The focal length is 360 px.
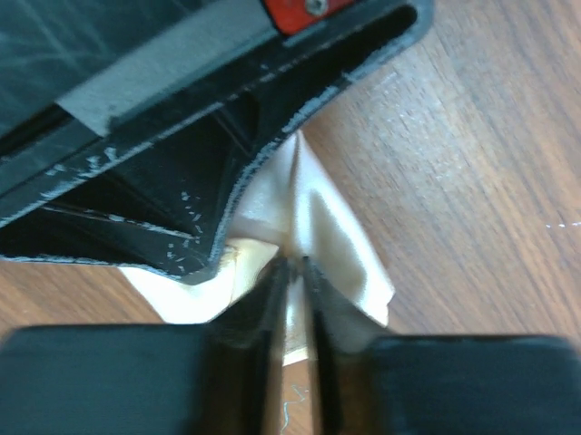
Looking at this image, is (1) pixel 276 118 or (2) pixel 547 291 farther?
(2) pixel 547 291

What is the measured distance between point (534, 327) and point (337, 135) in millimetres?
130

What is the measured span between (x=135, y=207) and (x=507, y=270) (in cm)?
14.8

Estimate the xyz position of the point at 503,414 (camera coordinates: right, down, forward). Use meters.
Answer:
(0.017, 0.016, 0.029)

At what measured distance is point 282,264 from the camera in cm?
13.5

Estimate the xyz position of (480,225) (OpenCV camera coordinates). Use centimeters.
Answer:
(7.4, 0.1, 14.4)

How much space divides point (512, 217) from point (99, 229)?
0.15m

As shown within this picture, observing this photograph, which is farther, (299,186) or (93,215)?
(299,186)

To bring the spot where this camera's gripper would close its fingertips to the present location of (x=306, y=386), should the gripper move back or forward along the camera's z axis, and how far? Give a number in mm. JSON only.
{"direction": "forward", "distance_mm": 38}

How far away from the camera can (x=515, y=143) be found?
13.0 centimetres

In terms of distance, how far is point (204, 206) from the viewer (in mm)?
99

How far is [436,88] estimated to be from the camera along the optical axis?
0.12 metres

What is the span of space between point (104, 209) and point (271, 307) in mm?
46

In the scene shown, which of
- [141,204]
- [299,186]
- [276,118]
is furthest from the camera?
[299,186]

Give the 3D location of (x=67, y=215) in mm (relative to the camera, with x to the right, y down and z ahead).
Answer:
(-60, -2, 91)

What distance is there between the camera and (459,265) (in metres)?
0.15

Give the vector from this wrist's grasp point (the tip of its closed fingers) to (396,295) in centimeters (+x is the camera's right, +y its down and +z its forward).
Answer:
(4.6, 1.5, 1.1)

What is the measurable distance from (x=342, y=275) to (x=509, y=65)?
0.314ft

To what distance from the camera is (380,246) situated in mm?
151

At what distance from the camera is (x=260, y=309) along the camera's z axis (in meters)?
0.09

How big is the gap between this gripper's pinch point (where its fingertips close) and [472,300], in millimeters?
83

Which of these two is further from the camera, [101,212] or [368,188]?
[368,188]

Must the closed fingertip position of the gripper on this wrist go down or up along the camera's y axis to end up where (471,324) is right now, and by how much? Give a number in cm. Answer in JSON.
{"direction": "down", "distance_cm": 3.0}

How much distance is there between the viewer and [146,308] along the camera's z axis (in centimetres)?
17.1

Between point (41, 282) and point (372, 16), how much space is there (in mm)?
189

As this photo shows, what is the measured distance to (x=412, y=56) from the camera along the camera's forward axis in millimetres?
120

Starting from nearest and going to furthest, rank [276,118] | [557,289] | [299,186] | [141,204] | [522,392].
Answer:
1. [522,392]
2. [276,118]
3. [141,204]
4. [299,186]
5. [557,289]
